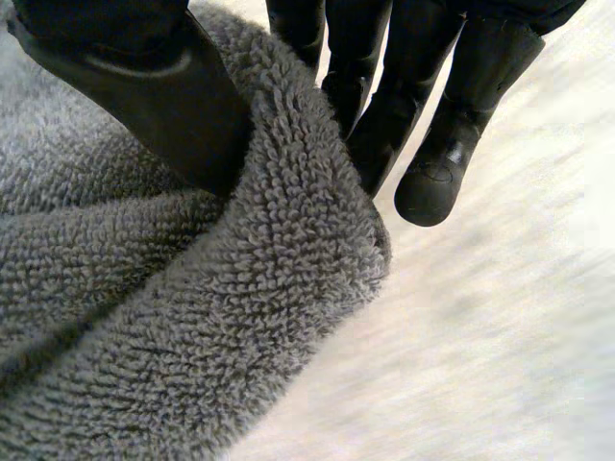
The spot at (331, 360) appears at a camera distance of 49 cm.
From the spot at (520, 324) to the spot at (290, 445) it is 32 cm.
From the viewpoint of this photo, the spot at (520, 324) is 43 cm away.
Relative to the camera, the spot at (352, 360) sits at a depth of 48 cm.
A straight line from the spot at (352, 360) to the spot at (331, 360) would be 3 cm long.
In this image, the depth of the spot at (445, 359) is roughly 45 cm.
